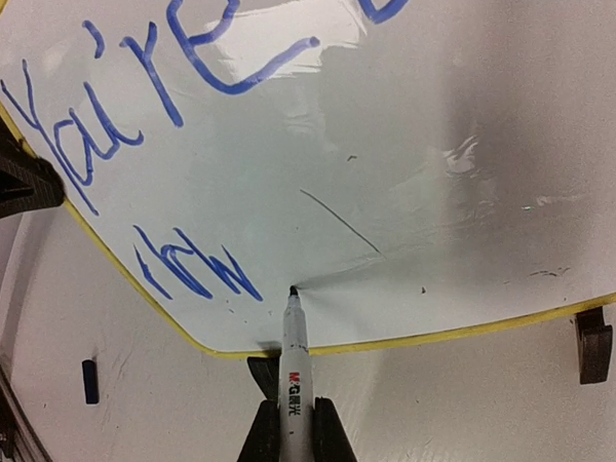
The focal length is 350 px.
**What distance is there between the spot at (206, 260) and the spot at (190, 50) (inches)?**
About 3.3 in.

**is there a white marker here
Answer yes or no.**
Yes.

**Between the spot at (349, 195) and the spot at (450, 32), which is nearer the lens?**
The spot at (450, 32).

